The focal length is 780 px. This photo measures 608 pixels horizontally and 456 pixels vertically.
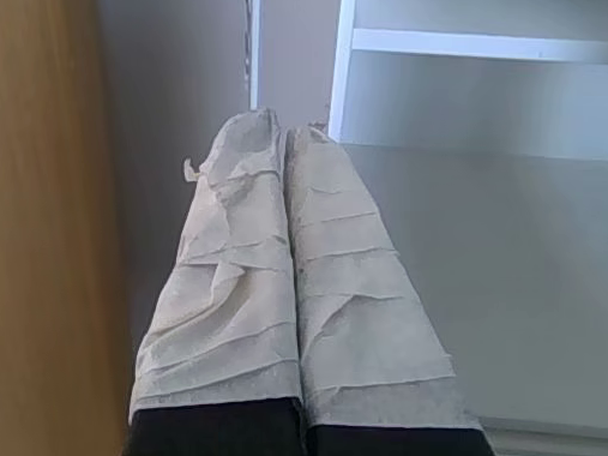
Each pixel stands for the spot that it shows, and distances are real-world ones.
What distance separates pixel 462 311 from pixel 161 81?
0.652 meters

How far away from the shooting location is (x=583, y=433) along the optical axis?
3.004ft

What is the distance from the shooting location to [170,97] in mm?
478

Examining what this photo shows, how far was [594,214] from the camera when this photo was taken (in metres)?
1.176

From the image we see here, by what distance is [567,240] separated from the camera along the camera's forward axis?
3.722 feet

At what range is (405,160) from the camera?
1241mm

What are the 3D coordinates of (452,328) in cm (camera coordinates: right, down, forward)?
(17.8, 12.2, 100.4)

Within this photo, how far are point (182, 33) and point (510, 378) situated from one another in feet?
2.172

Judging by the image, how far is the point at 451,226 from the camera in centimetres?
113.8

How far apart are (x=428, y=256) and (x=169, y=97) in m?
0.671

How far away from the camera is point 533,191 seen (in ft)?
3.945

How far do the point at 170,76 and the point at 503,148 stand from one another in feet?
2.896

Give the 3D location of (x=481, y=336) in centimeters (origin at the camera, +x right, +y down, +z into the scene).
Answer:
(21.2, 13.0, 100.0)

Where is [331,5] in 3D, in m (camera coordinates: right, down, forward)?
(0.015, -0.130, 0.454)

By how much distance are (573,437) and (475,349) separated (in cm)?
14.0

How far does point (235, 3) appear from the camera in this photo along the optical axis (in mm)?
440

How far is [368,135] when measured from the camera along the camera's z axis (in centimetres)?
124.3

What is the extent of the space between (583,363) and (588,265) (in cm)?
16.6
